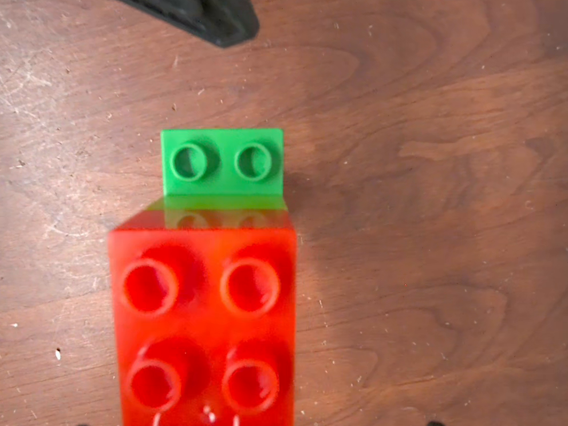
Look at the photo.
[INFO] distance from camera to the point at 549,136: 20 centimetres
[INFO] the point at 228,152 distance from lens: 10 centimetres
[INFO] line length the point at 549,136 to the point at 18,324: 29 centimetres
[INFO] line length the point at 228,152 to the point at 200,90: 10 centimetres
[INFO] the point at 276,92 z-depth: 19 centimetres
